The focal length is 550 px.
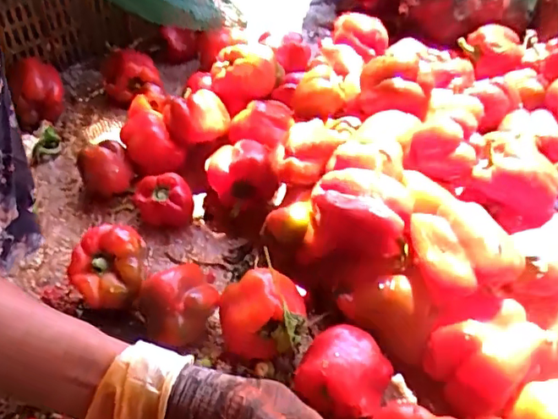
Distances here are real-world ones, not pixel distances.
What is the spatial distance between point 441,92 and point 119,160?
0.492 m

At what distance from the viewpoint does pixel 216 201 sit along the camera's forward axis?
81.8cm

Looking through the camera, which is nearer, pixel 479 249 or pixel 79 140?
pixel 479 249

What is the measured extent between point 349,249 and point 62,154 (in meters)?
0.512

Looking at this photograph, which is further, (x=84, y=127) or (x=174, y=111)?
(x=84, y=127)

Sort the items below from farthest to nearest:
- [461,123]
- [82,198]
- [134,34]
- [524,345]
[134,34] > [82,198] > [461,123] > [524,345]

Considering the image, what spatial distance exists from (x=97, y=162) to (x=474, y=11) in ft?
2.460

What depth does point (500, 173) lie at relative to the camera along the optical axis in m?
0.698

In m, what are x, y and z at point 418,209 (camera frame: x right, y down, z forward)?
(0.166, 0.000, 0.660)

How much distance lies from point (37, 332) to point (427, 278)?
0.430 metres

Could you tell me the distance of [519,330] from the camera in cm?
57.5

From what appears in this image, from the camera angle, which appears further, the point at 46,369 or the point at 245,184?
the point at 245,184

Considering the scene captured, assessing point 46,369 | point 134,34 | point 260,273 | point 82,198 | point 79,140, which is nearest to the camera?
point 46,369

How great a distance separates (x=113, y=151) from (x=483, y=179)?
0.516 meters

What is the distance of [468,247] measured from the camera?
23.30 inches

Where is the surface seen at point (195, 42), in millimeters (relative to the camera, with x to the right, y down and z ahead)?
(-156, -311, 1018)

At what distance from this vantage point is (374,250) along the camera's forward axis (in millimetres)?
669

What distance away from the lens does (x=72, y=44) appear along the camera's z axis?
99.5 cm

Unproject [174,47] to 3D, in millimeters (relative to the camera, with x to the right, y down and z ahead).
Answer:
(-209, -323, 1089)

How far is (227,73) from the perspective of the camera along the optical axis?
2.742ft

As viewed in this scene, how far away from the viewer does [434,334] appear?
0.609 m

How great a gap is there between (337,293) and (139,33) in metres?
0.741

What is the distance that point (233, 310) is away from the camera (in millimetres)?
628
